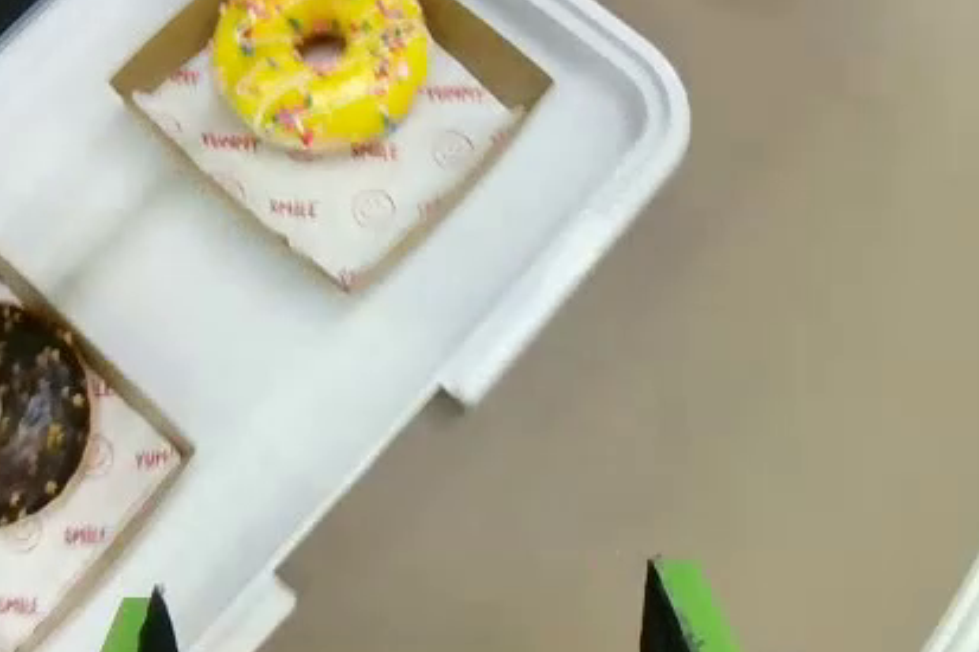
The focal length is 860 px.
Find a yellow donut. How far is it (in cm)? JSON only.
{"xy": [297, 1], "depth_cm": 34.7}
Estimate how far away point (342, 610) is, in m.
0.333
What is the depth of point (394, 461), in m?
0.347
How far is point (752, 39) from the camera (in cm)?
39.3
